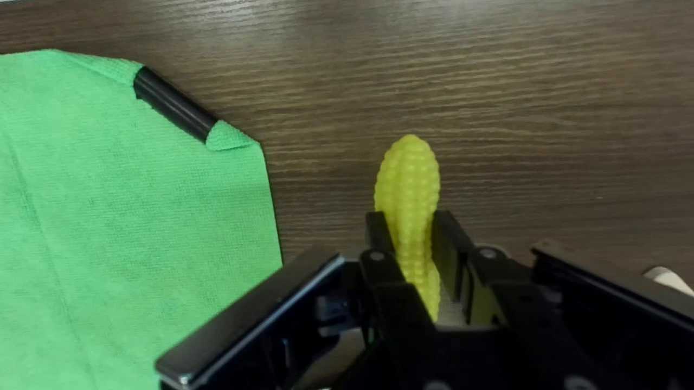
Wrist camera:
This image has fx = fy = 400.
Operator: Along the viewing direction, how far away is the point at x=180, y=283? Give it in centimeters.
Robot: Roughly 26.4 centimeters from the viewpoint.
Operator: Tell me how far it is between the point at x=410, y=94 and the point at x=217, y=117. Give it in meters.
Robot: I'd say 0.113 meters.
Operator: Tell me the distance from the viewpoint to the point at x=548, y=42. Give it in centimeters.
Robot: Roughly 21.6 centimeters.
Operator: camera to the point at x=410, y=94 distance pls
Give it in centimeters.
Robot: Close to 22.7 centimeters.
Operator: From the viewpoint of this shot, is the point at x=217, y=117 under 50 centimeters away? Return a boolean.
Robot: true
